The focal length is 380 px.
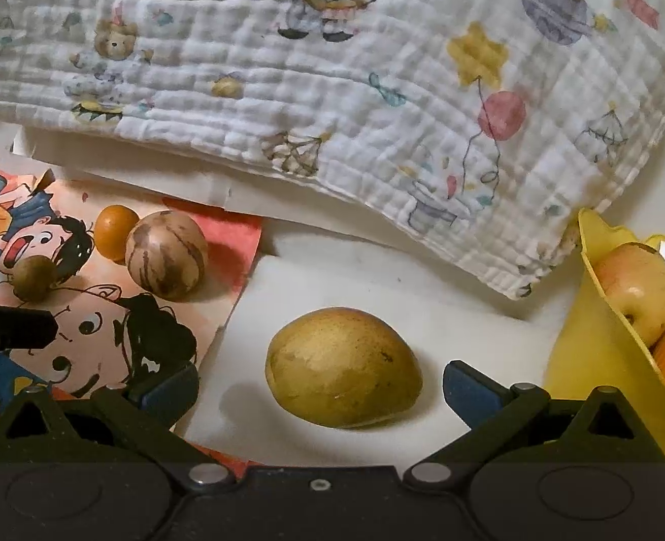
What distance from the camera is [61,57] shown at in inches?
6.19

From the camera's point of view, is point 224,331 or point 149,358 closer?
point 149,358

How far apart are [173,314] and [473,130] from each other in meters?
0.186

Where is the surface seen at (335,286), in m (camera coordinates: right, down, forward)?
(0.002, 0.010, 0.245)

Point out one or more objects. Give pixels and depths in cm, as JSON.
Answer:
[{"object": "yellow bowl", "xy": [591, 329], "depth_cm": 13.8}, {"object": "desk", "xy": [367, 268], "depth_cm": 25.2}, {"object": "pear", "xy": [342, 367], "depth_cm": 14.0}, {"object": "apple", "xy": [641, 293], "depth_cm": 13.5}]

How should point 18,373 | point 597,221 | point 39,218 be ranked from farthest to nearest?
point 39,218 → point 597,221 → point 18,373

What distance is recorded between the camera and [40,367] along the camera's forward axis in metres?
0.147

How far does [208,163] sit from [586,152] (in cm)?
21.3

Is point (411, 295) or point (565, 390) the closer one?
point (565, 390)

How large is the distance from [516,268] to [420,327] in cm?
7.0

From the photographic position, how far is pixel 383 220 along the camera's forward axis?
0.743ft

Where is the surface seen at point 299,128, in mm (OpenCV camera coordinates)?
(-17, -72, 184)

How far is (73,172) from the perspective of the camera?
0.804ft

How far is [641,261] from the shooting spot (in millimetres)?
144

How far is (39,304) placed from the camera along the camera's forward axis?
6.95 inches

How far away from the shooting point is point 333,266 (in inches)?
9.96

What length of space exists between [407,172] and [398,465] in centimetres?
14.1

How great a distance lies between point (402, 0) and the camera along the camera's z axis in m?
0.139
